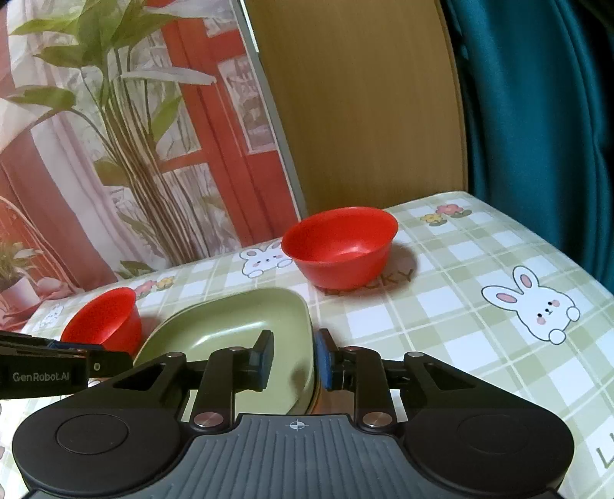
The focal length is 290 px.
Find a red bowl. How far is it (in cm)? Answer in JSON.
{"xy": [340, 248], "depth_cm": 33.4}
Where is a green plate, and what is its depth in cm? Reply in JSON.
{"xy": [205, 328], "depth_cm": 22.6}
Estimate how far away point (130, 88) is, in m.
0.316
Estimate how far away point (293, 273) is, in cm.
34.0
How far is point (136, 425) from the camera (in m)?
0.049
